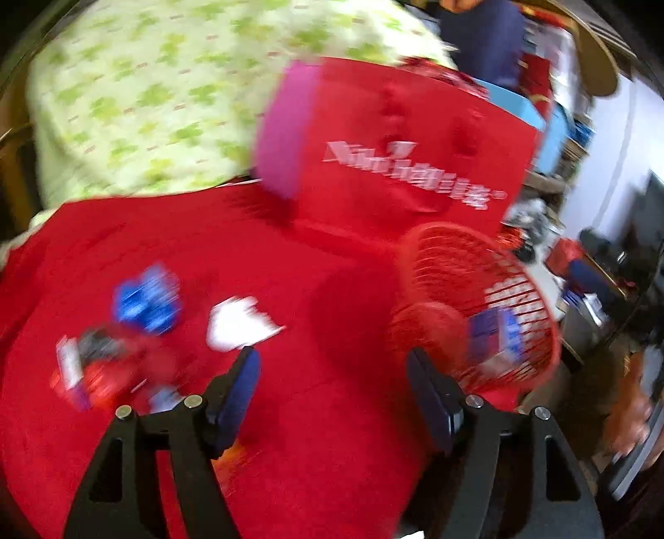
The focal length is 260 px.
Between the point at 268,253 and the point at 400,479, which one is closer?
the point at 400,479

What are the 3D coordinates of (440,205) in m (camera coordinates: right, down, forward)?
(0.166, -0.120, 0.350)

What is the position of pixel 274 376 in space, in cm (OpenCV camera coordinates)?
(-6.6, 10.7, 27.6)

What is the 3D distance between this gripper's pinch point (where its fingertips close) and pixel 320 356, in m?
0.184

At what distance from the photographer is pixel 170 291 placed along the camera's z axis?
28.4 centimetres

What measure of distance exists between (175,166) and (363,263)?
669 millimetres

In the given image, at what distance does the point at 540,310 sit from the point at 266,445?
378 mm

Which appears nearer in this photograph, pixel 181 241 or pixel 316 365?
pixel 316 365

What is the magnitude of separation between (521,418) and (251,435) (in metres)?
0.245

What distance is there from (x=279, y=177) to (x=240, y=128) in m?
0.410

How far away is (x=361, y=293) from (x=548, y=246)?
170.9cm

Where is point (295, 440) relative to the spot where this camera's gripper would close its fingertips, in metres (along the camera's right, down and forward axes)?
(-0.037, 0.127, 0.094)

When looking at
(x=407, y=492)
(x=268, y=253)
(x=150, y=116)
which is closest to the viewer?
(x=407, y=492)

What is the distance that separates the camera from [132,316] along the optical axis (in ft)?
0.803

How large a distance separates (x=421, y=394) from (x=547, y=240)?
6.049 feet

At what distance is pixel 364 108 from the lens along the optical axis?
0.289 meters

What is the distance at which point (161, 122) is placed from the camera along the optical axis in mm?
589

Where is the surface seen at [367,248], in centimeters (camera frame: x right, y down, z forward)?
(6.3, -6.1, 43.3)

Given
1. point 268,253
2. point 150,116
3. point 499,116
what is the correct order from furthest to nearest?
point 150,116 > point 268,253 > point 499,116

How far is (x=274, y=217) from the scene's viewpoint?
522 mm

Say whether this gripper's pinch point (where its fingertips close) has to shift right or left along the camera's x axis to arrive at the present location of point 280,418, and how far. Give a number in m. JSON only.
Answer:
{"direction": "left", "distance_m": 0.053}

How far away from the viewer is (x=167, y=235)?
1.460 ft

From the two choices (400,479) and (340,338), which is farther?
(340,338)

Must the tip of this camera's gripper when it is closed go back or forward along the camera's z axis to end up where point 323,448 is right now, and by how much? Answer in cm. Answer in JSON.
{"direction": "forward", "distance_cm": 9.2}

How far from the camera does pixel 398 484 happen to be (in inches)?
7.77

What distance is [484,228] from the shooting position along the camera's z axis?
0.349 m

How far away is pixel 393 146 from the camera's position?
315 mm
